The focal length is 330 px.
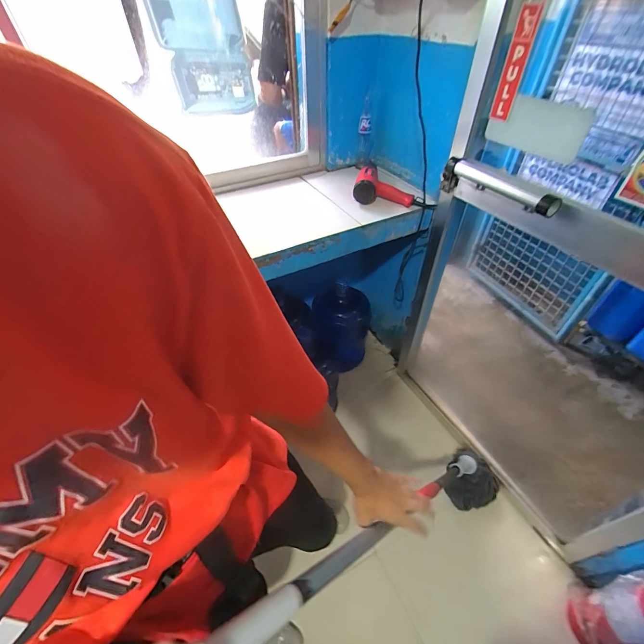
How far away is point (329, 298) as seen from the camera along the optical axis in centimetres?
139.0

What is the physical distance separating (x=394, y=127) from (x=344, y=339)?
82.8cm

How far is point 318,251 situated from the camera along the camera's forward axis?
0.96m

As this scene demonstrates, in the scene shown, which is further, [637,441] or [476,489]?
[637,441]

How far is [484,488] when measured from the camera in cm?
118.4

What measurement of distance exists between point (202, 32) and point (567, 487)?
6.228 feet

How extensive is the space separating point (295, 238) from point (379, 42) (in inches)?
23.96

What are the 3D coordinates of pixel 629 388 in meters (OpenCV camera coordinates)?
(1.532, 0.330, 1.630)

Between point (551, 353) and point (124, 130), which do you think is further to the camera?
point (551, 353)

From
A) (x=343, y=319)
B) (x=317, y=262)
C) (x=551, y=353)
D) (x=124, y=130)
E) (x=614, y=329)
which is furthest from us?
(x=551, y=353)

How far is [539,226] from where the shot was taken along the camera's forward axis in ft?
2.58

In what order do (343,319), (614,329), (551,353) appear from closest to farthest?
(343,319) < (614,329) < (551,353)

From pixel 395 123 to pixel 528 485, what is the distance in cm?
143.7

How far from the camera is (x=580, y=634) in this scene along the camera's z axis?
95.8cm

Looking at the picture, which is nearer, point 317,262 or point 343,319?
point 317,262

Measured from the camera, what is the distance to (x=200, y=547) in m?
0.34

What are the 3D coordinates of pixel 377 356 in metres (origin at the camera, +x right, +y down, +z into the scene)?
(0.291, 0.184, 1.725)

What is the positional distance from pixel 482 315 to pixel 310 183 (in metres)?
1.29

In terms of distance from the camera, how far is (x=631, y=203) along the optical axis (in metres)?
0.61

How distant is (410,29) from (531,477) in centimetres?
158.3

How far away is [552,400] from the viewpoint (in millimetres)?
1523

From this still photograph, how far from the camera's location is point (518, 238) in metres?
1.81

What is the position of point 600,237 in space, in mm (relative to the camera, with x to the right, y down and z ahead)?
(587, -178, 690)
